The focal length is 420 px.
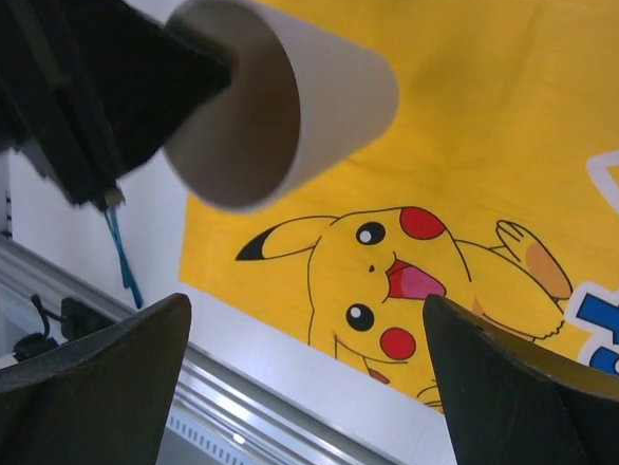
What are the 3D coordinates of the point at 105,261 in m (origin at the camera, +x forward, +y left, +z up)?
(0.557, 0.275, -0.039)

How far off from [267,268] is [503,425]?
36.3cm

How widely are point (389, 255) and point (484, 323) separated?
0.874 ft

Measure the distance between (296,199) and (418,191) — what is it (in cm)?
11.8

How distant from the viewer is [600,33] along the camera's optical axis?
272 millimetres

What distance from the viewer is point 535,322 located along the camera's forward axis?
0.333m

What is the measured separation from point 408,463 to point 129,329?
0.414 metres

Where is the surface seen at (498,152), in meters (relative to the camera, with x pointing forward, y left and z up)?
(0.316, -0.145, 0.061)

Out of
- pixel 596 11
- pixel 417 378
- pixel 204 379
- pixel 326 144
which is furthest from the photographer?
pixel 204 379

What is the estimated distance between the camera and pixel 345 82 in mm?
187

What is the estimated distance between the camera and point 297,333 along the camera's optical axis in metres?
0.443

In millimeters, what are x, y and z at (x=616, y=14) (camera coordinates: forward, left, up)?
(267, -200, 142)

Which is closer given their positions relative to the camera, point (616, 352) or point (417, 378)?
point (616, 352)

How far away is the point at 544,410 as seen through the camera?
0.234 feet

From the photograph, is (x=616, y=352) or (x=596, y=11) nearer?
(x=596, y=11)

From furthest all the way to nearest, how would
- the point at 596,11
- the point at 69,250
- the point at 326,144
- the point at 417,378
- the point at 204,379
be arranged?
the point at 69,250
the point at 204,379
the point at 417,378
the point at 596,11
the point at 326,144

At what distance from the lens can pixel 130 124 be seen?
16.0 cm

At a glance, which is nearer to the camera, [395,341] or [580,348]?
[580,348]

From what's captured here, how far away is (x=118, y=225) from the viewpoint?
0.528m

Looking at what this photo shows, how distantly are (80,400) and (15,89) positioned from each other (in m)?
0.082

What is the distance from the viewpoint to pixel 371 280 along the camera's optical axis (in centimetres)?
38.8

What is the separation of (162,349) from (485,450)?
0.090 meters

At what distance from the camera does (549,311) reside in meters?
0.326
